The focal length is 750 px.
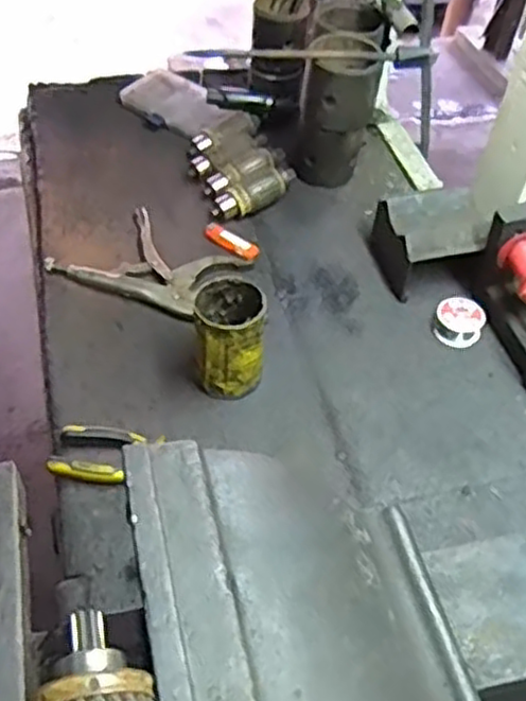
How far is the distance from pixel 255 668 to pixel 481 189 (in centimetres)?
95.0

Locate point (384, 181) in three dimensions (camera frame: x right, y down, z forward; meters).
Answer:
(0.177, -0.246, 1.096)

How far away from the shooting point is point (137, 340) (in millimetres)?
880

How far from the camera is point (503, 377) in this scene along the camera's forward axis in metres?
0.86

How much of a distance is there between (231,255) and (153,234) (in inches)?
4.28

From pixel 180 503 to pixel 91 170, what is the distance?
797mm

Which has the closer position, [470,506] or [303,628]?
[303,628]

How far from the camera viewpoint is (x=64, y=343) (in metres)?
0.87

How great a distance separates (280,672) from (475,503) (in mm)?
440

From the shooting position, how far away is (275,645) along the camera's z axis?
382mm

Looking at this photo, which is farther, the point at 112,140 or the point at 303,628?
the point at 112,140

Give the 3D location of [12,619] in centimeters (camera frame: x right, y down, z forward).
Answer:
(-12.3, 13.3, 36.8)

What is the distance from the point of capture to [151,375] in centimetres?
84.8

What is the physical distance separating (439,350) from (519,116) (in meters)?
0.43

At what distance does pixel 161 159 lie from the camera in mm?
1111

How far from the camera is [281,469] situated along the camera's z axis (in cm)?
48.1

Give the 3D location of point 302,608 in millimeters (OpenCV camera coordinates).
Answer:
(22, 140, 404)

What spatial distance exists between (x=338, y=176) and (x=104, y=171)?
0.34 meters

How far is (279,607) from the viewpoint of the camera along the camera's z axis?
398 mm

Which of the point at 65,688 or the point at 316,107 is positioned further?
the point at 316,107

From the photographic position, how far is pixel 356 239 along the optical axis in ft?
3.33

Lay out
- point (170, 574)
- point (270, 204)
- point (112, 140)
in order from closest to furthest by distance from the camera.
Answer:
point (170, 574), point (270, 204), point (112, 140)

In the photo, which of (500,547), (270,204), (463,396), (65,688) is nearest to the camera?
(65,688)
